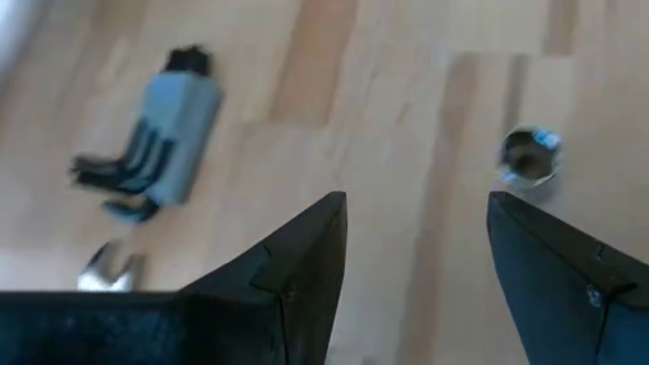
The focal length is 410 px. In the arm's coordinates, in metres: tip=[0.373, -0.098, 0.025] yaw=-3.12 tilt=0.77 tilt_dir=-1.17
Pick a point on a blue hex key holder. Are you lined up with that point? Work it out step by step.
Blue hex key holder: pixel (152, 172)
Where the gripper would land if lowered vertically: (449, 227)
Offset right in the picture ≈ -0.123 m
Offset up in the picture ≈ 0.029 m
Picture right, in the arm's axes = (cos(yaw), sin(yaw)) = (cos(-3.12), sin(-3.12)) = (-1.000, -0.022)
Picture up, in the arm's axes = (-sin(yaw), cos(yaw)) = (0.022, -1.000)
Move = offset right × picture right + offset up × picture up = -0.123 × (-1.000, -0.022) + 0.029 × (0.022, -1.000) = (0.124, -0.026) m
Target = tip + move = (0.373, -0.098) + (0.124, -0.026) = (0.497, -0.124) m
Distance to move = √(0.124² + (-0.026)²) = 0.127 m
Lined up (within 0.02 m)? 0.127 ≥ 0.02, so no
